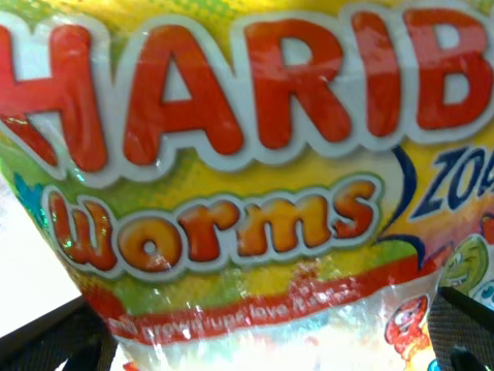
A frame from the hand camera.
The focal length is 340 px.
What would it take, sideways and vertically, for the arm to point at the Haribo bag at (282, 160)?
0.2 cm to the right, 5.2 cm up
